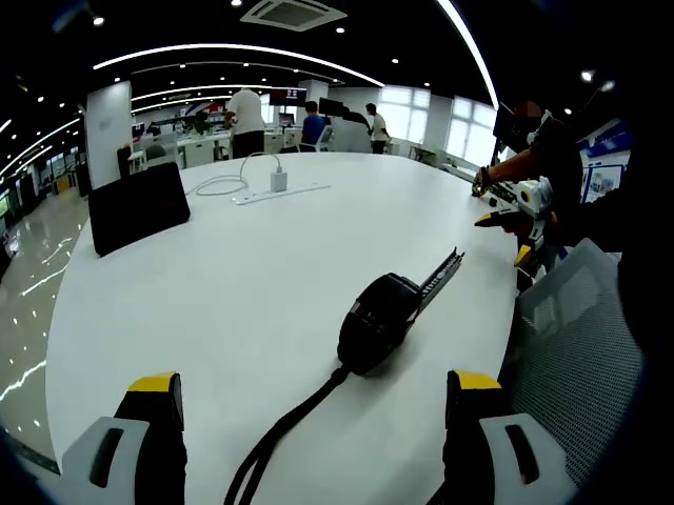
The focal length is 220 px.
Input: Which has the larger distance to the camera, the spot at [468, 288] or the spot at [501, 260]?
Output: The spot at [501, 260]
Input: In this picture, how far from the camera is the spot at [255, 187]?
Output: 58.2 cm
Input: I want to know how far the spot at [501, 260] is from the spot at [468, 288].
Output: 22.8 cm
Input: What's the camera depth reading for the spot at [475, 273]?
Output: 36.0 cm
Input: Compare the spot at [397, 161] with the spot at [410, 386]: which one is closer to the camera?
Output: The spot at [410, 386]
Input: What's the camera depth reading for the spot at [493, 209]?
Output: 84.4 cm
